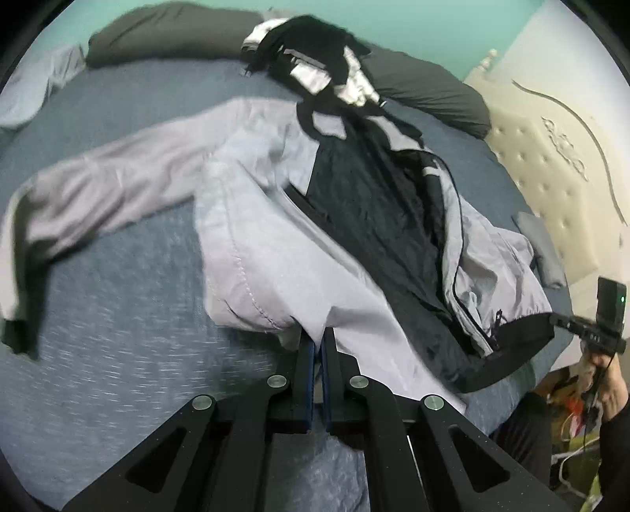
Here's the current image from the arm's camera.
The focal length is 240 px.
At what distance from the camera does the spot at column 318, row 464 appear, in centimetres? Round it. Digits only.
20
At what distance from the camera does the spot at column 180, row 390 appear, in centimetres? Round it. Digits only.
19
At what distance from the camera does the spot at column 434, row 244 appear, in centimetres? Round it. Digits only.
39
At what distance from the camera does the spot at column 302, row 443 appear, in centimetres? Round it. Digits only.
20
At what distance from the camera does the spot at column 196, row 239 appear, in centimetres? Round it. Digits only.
26
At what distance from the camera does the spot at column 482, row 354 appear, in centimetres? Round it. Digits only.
30
